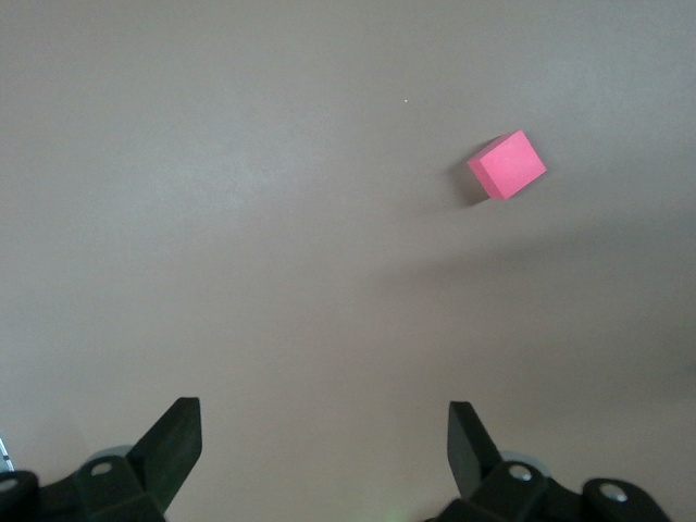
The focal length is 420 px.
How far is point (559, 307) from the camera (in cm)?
59.6
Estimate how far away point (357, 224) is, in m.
0.58
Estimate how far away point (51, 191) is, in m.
0.58
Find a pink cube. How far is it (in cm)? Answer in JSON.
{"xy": [508, 163], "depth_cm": 50.0}
